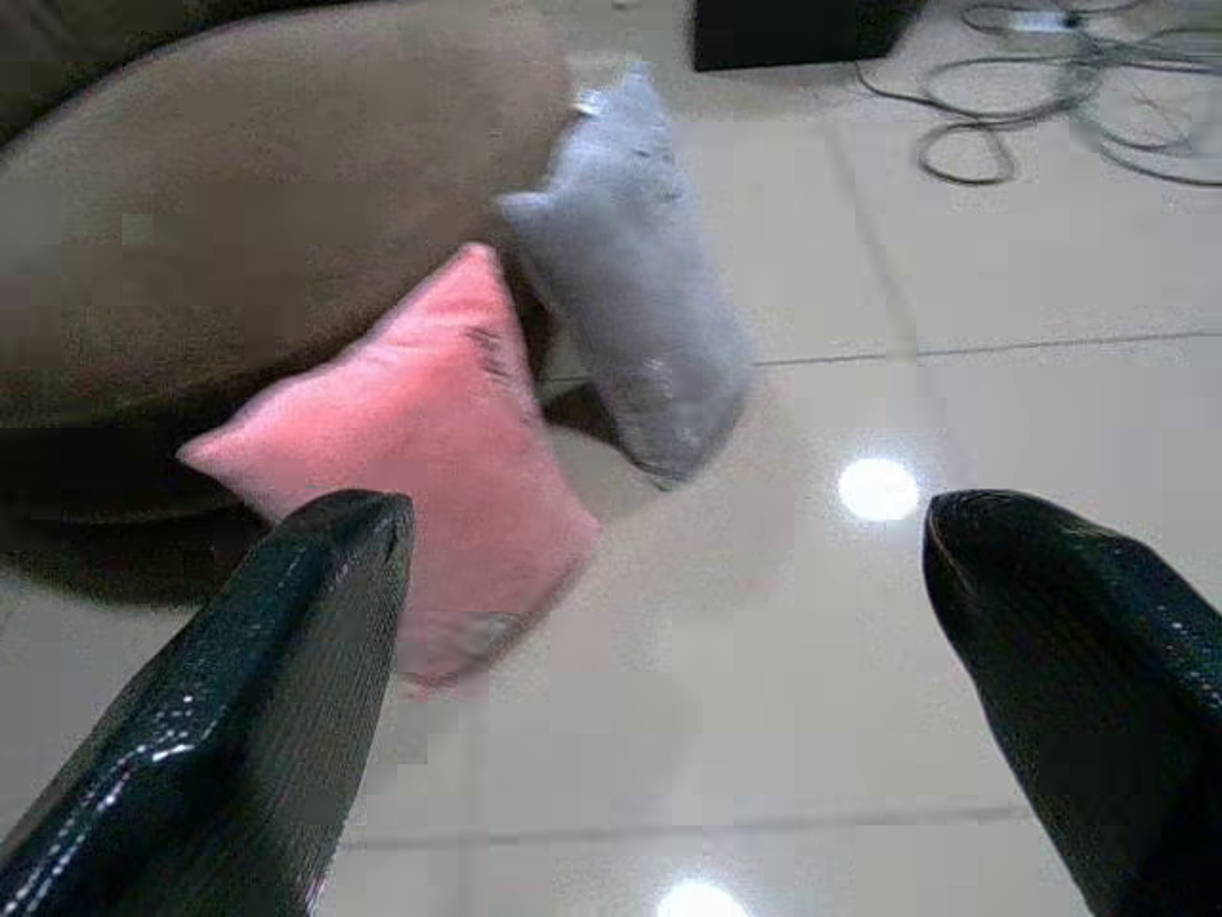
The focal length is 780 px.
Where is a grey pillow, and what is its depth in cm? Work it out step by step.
Location: (642, 316)
Opposite edges: (571, 133), (694, 472)
Size in pixels = sqrt((694 - 571)^2 + (472 - 133)^2) = 361 px
Actual size: about 40.4 cm
Depth = focal length * actual size / size in pixels = 780 * 40.4 / 361 = 87.3 cm
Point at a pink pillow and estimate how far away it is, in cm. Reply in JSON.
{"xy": [428, 461], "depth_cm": 62.7}
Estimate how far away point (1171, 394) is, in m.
0.959
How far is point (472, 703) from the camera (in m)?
0.802
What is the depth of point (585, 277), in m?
0.763
